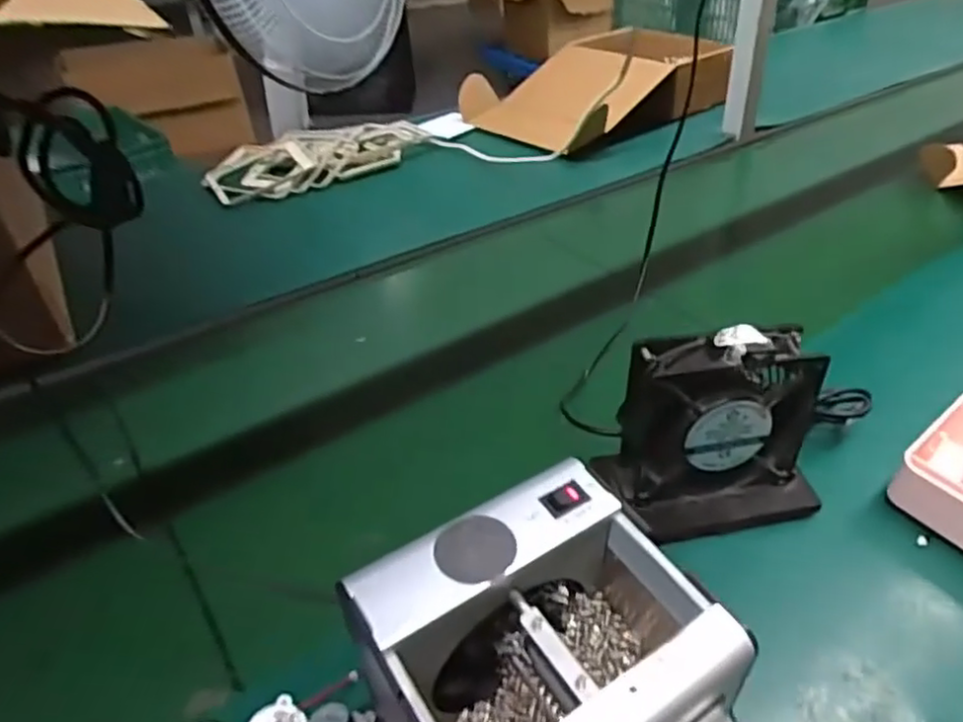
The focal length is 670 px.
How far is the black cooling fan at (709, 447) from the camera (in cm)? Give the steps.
Endpoints: (588, 461), (797, 461)
Actual size ≈ 14.4 cm
Apparent size = 797 - 588 = 209 px
Depth = focal length × actual size / apparent size = 670 × 14.4 / 209 = 46.2 cm
